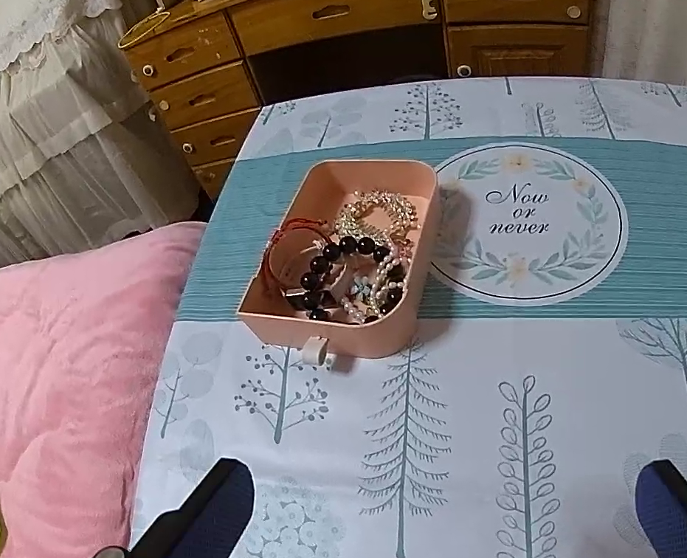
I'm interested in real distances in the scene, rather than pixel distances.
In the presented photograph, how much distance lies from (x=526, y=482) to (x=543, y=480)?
1.2 centimetres

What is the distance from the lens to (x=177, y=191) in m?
1.448

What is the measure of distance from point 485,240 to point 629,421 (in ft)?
0.639

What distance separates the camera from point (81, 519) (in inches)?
19.30

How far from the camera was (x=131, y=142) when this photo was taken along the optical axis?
124.9 centimetres

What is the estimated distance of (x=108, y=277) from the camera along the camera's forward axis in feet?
2.370

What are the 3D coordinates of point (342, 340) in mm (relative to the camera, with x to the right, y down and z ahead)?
(-1, 45, 333)

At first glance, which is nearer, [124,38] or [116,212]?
[124,38]

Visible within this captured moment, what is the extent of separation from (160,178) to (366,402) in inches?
50.89

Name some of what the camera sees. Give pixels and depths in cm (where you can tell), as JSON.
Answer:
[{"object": "red cord bracelet", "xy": [282, 249]}, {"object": "black bead bracelet", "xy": [324, 265]}, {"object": "pearl strand", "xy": [380, 296]}, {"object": "small white clip", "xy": [319, 353], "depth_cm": 32.7}, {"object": "silver chain", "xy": [380, 209]}, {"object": "pink quilt", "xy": [14, 397]}]

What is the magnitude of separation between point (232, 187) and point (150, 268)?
0.840ft

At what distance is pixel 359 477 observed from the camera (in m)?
0.296

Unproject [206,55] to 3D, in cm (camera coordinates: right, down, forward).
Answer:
(-38.2, -58.2, 105.3)

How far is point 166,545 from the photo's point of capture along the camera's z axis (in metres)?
0.073

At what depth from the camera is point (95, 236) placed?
1518mm

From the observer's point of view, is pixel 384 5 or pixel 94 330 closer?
pixel 94 330

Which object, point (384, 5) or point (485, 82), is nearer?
point (485, 82)

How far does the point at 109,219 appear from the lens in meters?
1.457
